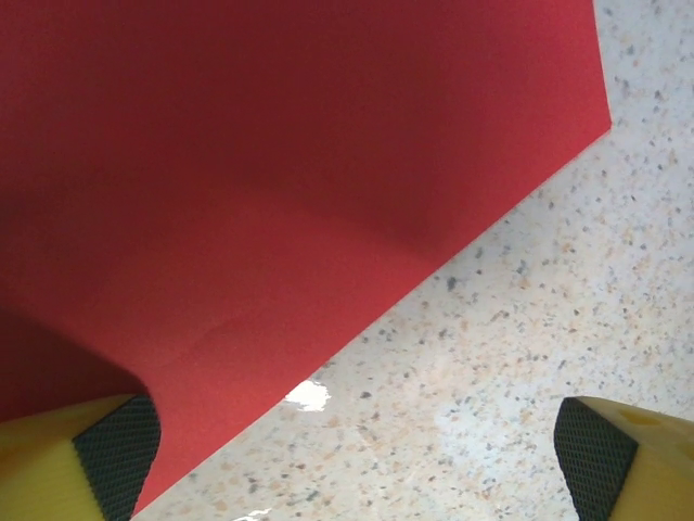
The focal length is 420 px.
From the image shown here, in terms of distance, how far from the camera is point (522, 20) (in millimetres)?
102

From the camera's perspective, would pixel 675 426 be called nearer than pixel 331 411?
Yes

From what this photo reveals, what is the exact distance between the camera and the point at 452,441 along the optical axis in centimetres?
14.6

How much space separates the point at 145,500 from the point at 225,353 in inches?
1.66

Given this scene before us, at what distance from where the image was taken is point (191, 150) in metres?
0.079

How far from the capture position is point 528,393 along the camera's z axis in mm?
157

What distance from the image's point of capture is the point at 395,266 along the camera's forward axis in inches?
4.30

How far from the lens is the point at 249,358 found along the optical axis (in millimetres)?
99

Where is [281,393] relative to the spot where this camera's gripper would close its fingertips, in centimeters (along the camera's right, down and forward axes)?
(-1.8, -0.1, 1.3)

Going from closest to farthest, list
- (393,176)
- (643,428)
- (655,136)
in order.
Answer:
(643,428) < (393,176) < (655,136)

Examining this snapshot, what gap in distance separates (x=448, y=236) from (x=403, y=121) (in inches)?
1.33

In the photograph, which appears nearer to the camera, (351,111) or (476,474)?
(351,111)

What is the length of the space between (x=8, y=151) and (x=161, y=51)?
3.0 centimetres

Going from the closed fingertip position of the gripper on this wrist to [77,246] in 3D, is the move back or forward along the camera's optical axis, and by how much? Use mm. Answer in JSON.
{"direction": "back", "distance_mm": 17}

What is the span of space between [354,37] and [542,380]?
0.137 metres

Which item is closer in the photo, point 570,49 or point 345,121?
point 345,121

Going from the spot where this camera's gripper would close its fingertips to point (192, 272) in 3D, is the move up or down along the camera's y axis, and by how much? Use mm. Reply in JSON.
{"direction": "up", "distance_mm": 32}

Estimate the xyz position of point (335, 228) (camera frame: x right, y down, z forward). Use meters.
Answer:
(-0.003, -0.007, 0.098)

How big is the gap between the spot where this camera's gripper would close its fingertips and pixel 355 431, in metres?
0.034

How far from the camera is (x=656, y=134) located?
0.140 m

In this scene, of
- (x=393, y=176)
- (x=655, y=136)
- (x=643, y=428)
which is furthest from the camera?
(x=655, y=136)

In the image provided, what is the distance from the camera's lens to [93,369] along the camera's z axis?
8.4cm

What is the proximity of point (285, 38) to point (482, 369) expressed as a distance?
0.114 meters

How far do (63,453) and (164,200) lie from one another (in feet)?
0.148

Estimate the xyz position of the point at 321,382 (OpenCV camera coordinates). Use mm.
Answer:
(-7, 32, 112)

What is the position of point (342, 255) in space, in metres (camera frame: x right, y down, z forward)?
(-0.001, -0.001, 0.101)

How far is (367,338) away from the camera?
114mm
